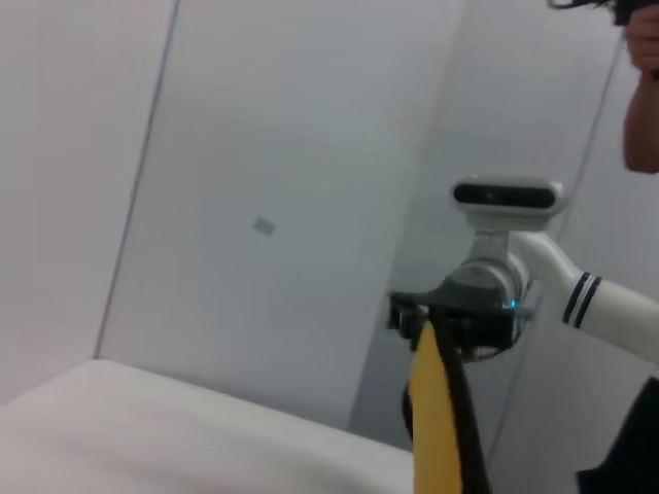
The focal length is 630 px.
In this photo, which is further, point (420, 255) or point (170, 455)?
point (420, 255)

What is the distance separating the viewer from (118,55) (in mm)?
780

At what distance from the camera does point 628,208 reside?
935 mm

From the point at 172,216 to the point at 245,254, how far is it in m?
0.12

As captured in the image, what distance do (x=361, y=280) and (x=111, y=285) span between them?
36.8 centimetres

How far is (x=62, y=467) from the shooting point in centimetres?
64.9

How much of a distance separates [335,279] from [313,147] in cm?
19.5

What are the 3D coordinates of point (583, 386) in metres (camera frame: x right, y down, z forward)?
(0.426, 0.224, 1.034)

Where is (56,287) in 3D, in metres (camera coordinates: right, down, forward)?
(-0.331, 0.047, 0.787)

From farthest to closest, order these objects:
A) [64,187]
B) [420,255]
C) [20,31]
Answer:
1. [420,255]
2. [64,187]
3. [20,31]

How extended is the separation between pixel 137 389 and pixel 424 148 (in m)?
0.53

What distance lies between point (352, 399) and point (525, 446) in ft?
1.05

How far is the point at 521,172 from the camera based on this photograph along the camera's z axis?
0.92 m

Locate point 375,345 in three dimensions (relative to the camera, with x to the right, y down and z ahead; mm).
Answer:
(80, 146, 957)

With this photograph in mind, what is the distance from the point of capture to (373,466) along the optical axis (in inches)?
33.32

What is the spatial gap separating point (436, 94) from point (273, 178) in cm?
26.1

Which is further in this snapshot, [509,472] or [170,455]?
[509,472]

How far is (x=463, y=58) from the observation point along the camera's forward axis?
2.929ft

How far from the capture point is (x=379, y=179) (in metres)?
0.91

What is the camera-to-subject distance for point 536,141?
0.92 m

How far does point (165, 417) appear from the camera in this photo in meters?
0.82

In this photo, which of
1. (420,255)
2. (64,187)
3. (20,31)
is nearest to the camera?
(20,31)

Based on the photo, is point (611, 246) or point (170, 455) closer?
point (170, 455)
